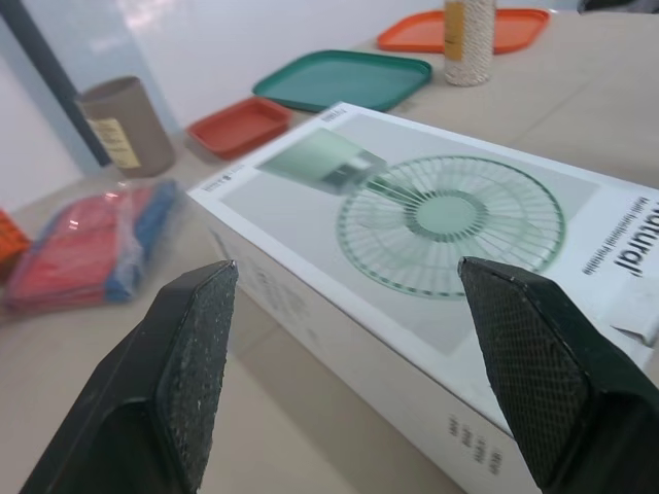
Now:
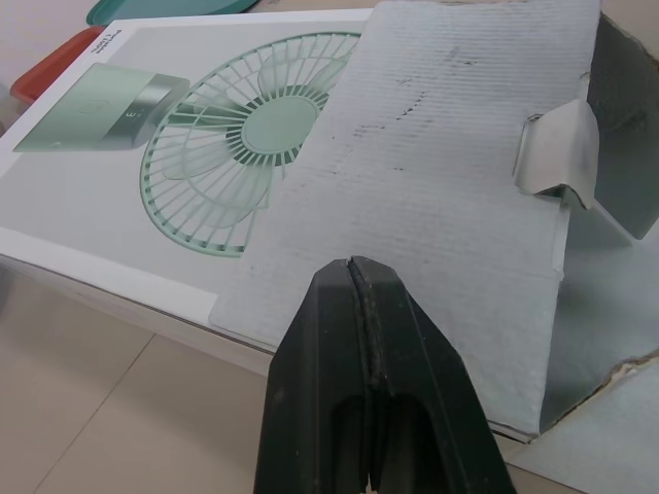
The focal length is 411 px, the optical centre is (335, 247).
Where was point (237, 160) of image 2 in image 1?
[409, 228]
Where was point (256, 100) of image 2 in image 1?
[432, 193]
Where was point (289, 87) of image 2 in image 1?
[459, 192]
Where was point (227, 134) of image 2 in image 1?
[405, 208]
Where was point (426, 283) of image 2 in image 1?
hidden
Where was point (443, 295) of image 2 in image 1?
hidden
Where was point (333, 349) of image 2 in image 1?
on the gripper
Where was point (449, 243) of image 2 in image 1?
hidden
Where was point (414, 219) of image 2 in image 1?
hidden
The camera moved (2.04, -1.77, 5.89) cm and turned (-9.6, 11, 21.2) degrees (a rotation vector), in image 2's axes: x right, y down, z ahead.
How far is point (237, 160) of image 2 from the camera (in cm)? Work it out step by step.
Match in image 1: (409, 228)
Lens distortion: small
With the camera's turn undone = (409, 228) rotated by (9.6, -11, -21.2) degrees = (307, 148)
Shift in x = 307 - 237 = 70 px
Pixels from centre = 307 - 335 = -28 px
Depth = (focal length * move right - pixels from centre * move ahead) / shift = (411 * 2.04 - (-28) * 5.89) / 70 = (838.44 - (-164.92)) / 70 = 1003.36 / 70 = 14.3 cm
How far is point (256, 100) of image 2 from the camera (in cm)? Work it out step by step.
Match in image 1: (432, 193)
Lens distortion: small
With the camera's turn undone = (432, 193) rotated by (9.6, -11, -21.2) degrees = (316, 106)
Shift in x = 316 - 256 = 60 px
Pixels from centre = 316 - 335 = -19 px
Depth = (focal length * move right - pixels from centre * move ahead) / shift = (411 * 2.04 - (-19) * 5.89) / 60 = (838.44 - (-111.91)) / 60 = 950.35 / 60 = 15.8 cm
